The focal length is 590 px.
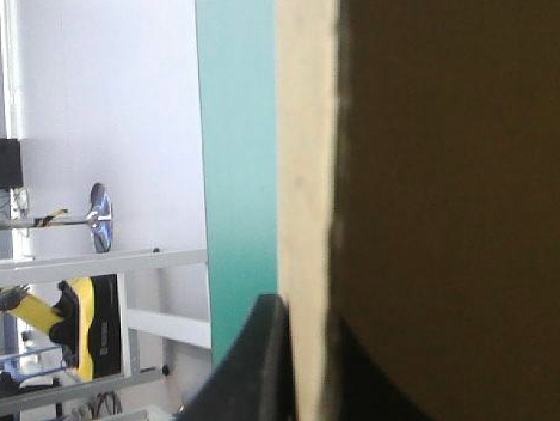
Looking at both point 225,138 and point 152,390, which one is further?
point 152,390

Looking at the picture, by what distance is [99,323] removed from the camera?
2.568 m

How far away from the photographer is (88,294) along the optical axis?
2560 mm

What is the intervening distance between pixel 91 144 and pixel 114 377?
114.2 centimetres

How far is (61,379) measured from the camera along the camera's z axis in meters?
2.904

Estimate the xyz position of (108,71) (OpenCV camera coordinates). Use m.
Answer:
(-0.787, -0.639, 2.698)

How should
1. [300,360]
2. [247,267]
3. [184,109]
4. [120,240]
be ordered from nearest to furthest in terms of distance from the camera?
[300,360] < [247,267] < [184,109] < [120,240]

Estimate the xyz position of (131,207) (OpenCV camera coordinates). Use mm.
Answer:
(-629, -14, 2527)

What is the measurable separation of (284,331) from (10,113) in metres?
4.552

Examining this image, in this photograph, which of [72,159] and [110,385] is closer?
[110,385]

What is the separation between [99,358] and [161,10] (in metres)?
1.470

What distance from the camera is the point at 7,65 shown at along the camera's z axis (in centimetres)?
417.6

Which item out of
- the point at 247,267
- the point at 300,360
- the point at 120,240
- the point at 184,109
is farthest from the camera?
the point at 120,240

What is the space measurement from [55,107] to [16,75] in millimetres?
984

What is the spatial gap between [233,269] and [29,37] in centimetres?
383.0

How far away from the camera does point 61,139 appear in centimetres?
334.3

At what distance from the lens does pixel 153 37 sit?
89.73 inches

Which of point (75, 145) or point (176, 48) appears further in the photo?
point (75, 145)

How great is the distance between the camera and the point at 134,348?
2.435m

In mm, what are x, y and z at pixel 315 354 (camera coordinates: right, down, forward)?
(5, 22, 91)

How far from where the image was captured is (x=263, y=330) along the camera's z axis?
10.0 cm

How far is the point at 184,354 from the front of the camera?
83.94 inches

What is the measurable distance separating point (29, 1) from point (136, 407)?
8.898 ft
